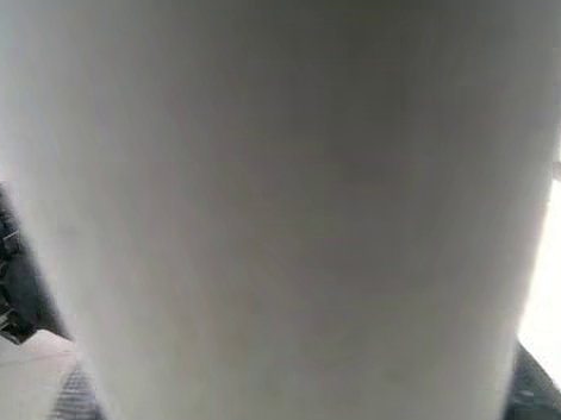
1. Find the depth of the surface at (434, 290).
Roughly 5.0 cm
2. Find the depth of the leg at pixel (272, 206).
Roughly 4.4 cm
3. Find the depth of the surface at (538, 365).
Roughly 6.6 cm
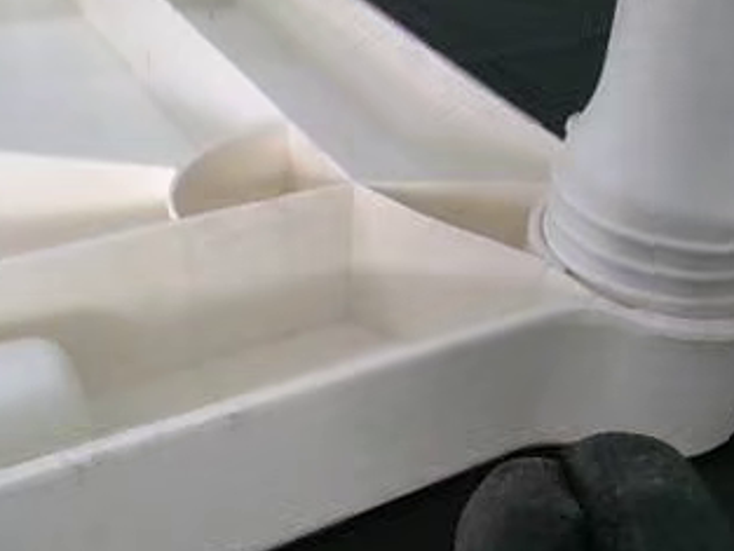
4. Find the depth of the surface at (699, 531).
Roughly 7.1 cm
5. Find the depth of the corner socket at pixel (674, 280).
Roughly 16.4 cm
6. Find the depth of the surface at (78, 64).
Roughly 32.3 cm
